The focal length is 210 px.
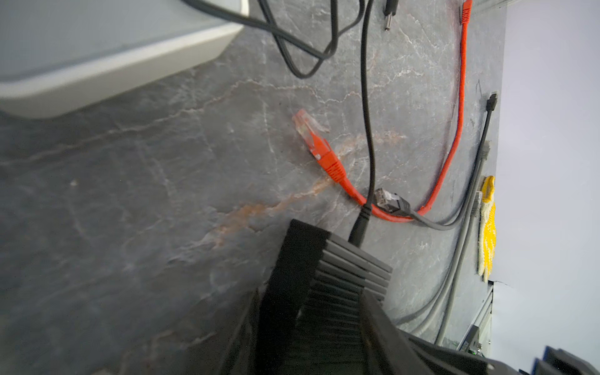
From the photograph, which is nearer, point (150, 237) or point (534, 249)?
point (150, 237)

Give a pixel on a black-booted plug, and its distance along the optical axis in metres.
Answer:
[389,201], 0.156 metres

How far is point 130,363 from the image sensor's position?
0.071m

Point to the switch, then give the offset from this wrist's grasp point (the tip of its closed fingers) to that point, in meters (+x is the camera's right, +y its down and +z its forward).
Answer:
[341,276], offset (0.017, -0.013, 0.000)

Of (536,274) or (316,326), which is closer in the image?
(316,326)

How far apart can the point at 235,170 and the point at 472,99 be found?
1.306 feet

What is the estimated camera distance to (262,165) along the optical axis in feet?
0.325

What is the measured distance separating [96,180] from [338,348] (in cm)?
10.8

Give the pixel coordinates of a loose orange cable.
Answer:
(315,143)

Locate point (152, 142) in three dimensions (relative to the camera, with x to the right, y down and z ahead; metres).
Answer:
(-0.051, -0.013, 0.072)

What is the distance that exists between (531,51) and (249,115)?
77.8cm

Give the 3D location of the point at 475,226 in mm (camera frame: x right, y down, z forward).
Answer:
(326, 75, 401)

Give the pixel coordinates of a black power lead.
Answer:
(360, 227)

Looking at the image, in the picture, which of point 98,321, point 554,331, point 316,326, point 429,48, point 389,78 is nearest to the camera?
point 98,321

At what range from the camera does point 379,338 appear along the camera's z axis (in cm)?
6.8

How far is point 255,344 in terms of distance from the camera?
87mm

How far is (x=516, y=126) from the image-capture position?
1.759 ft

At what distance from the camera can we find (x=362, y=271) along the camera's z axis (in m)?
0.103

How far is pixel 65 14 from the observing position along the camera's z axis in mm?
43

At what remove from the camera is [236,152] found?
91mm
